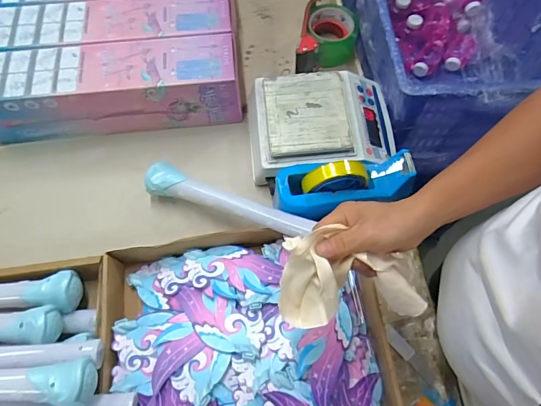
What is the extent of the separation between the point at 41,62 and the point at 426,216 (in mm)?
595

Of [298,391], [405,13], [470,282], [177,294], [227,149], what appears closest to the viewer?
[470,282]

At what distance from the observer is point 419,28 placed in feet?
3.104

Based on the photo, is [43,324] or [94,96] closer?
[43,324]

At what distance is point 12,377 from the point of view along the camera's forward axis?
17.45 inches

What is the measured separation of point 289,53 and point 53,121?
16.93 inches

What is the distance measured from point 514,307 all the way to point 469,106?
431 millimetres

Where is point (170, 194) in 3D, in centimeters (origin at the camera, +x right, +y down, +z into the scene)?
(-15.3, -1.3, 62.1)

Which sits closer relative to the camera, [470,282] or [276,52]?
[470,282]

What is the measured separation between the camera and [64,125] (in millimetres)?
667

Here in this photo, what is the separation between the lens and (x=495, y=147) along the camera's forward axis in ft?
1.318

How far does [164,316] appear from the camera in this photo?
21.35 inches

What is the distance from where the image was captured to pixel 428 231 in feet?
1.357

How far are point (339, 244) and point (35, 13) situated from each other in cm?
62.9

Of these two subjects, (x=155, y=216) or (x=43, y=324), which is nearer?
(x=43, y=324)

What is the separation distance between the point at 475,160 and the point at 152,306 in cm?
44.3

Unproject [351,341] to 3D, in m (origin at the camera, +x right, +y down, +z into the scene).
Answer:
(0.107, 0.184, 0.533)

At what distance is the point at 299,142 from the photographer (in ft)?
1.978

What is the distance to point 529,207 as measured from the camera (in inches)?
14.43

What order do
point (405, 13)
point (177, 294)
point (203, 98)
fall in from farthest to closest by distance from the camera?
point (405, 13)
point (203, 98)
point (177, 294)

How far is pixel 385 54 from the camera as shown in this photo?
2.347ft

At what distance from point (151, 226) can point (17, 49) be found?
1.118 feet

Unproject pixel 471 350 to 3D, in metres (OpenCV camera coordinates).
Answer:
(0.189, 0.139, 0.376)
